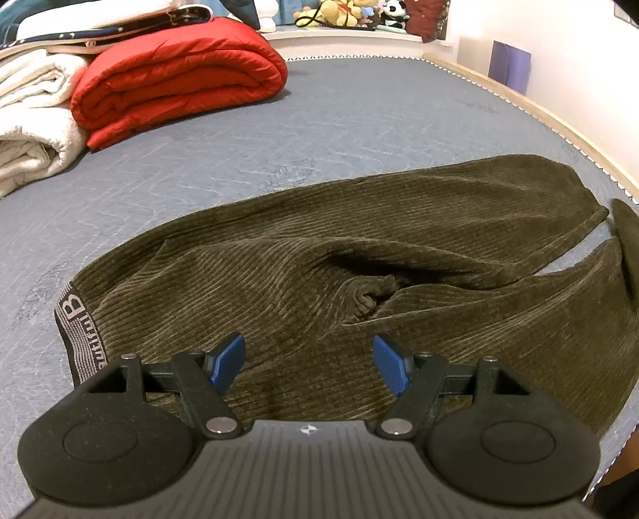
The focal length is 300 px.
- Figure out the depth difference between the folded red quilt @ (180, 80) and the closer brown corduroy pants @ (360, 256)
- Around 267 millimetres
- Which is closer to the camera if you compare the spot at pixel (262, 496) and the spot at pixel (539, 82)?
- The spot at pixel (262, 496)
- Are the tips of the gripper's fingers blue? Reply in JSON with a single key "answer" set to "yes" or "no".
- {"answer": "yes"}
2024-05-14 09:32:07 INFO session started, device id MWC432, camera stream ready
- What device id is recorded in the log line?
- The device id in the log line is MWC432.
- Which lies at a shorter distance from the camera: the spot at pixel (78, 418) or the spot at pixel (208, 71)?
- The spot at pixel (78, 418)
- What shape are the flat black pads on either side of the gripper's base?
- They are round, like discs.
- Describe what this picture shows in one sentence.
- A black gripper with two blue-tipped fingers is in front of a pair of dark olive-brown corduroy pants laid on a grey surface, with folded bedding and some plush toys in the background.
- Give me the depth of the spot at pixel (449, 329).
- Around 244 millimetres
